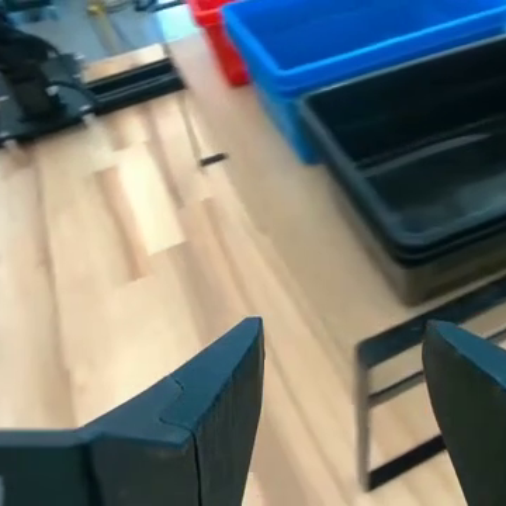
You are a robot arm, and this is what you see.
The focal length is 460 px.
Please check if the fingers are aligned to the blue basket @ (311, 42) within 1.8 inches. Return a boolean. False
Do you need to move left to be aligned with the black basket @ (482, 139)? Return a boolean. False
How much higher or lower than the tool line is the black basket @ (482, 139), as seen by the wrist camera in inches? Up: 1.0 inches.
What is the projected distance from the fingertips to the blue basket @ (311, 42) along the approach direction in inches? About 11.0 inches.
